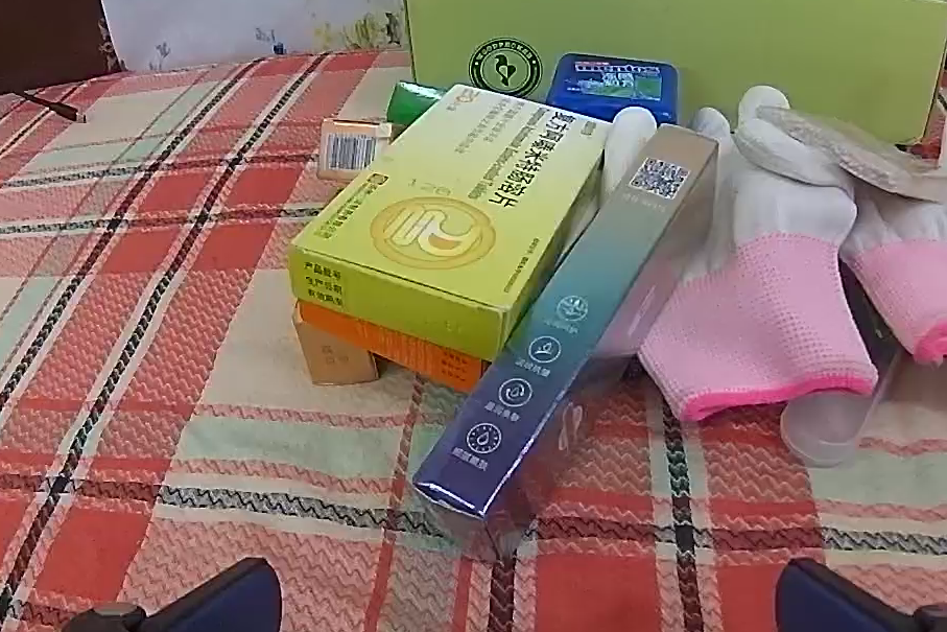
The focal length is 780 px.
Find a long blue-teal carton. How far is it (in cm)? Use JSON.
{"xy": [570, 323], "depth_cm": 20.9}
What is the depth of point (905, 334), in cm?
22.7
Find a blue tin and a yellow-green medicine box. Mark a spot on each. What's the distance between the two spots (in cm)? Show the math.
Blue tin: pixel (614, 88), depth ≈ 30.3 cm
Yellow-green medicine box: pixel (450, 208), depth ≈ 22.8 cm
Difference across the image ≈ 9.0 cm
Depth difference = 30.3 − 22.8 = 7.5 cm
Straight-line distance = √(difference across the image² + depth difference²) = √(9.0² + 7.5²) = 11.7 cm
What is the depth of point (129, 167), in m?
0.383
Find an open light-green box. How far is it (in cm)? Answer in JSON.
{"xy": [675, 15], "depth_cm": 33.9}
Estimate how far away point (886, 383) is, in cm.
25.9
